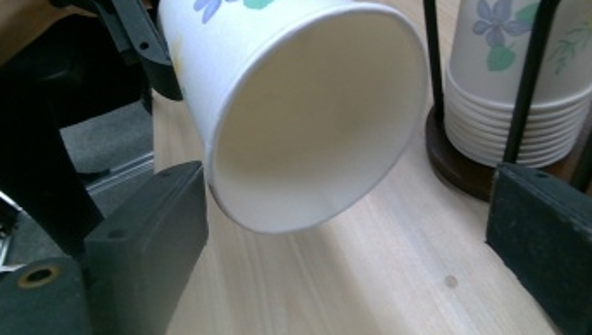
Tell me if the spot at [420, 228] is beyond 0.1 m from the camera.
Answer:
yes
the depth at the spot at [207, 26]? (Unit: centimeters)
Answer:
9.6 cm
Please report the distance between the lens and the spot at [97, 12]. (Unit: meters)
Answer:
0.141 m
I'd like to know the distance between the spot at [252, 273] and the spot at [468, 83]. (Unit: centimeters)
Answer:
15.3 cm
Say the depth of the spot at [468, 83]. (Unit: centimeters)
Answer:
18.1 cm
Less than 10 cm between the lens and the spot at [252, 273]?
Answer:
no
